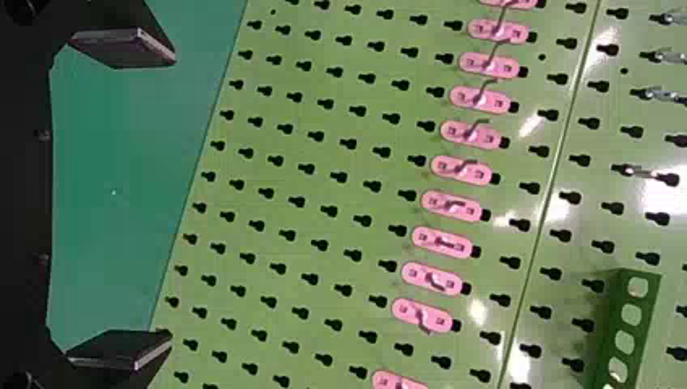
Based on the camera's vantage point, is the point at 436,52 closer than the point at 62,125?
No

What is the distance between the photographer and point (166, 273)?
0.618 metres

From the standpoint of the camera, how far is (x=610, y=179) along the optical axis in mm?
498

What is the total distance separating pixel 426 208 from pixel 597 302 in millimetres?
267

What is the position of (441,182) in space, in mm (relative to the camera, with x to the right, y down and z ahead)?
(150, -24, 544)

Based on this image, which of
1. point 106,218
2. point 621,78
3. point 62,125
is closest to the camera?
point 62,125

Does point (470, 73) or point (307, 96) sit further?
point (307, 96)

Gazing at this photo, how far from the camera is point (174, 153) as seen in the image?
565 mm

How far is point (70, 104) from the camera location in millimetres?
389

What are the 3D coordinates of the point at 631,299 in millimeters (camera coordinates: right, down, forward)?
(366, 130, 443)

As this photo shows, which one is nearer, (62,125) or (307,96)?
(62,125)

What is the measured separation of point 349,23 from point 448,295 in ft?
1.573

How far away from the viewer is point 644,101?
49.9 centimetres

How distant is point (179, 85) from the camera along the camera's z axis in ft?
1.762

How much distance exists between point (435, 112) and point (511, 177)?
0.154 meters

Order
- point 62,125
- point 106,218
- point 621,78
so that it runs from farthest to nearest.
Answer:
1. point 621,78
2. point 106,218
3. point 62,125

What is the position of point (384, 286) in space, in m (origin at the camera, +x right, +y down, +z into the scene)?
(0.061, 0.137, 0.542)

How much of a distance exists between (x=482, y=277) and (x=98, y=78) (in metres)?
0.570

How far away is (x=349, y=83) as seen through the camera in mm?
590

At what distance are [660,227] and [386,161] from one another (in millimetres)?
393

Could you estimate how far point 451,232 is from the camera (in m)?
0.533

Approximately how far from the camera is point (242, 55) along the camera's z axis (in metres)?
0.641

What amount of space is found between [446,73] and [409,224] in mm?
251
